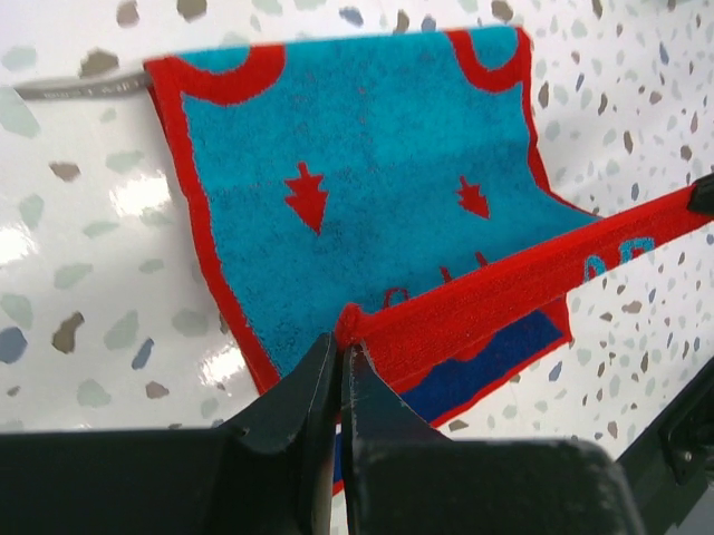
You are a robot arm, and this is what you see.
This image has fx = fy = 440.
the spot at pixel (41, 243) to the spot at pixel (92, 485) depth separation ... 164 mm
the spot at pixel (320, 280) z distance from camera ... 244 mm
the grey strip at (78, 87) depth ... 199 mm
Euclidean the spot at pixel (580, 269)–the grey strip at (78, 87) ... 248 mm
